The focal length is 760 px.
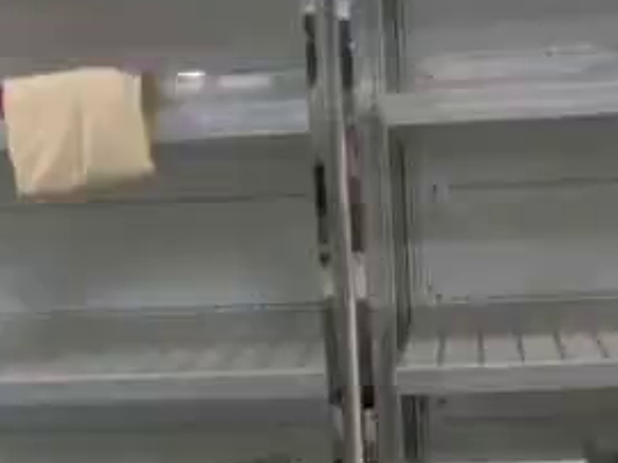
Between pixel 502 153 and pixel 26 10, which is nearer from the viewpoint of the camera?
pixel 502 153

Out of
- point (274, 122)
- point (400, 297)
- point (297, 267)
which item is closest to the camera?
point (274, 122)

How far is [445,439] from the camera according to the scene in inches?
54.64

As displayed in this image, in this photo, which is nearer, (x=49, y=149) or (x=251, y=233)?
(x=49, y=149)

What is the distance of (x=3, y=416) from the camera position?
5.075 ft

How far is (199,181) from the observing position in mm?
1452

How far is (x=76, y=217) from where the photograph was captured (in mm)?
1505

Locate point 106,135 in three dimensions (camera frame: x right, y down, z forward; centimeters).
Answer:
(-26.5, -12.4, 107.9)

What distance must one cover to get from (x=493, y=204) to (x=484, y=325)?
24.5 cm

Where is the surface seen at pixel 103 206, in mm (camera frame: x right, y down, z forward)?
(-375, -42, 1492)

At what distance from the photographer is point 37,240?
1.524 meters

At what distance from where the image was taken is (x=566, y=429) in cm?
133.2

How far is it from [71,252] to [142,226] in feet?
0.486

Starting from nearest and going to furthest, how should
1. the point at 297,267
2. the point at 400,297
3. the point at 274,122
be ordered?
the point at 274,122 → the point at 400,297 → the point at 297,267

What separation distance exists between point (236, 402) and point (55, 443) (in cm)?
37.6

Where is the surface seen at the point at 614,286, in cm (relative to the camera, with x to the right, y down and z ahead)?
(55.5, 9.7, 131.0)

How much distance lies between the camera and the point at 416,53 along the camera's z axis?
1.376 m

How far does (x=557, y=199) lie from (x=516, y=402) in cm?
38.3

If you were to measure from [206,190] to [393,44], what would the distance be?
430 millimetres

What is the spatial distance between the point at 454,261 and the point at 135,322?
0.597m

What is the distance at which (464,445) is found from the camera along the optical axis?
1379 mm

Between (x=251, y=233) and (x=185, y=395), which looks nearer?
(x=185, y=395)

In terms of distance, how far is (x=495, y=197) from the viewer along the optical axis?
1.343m
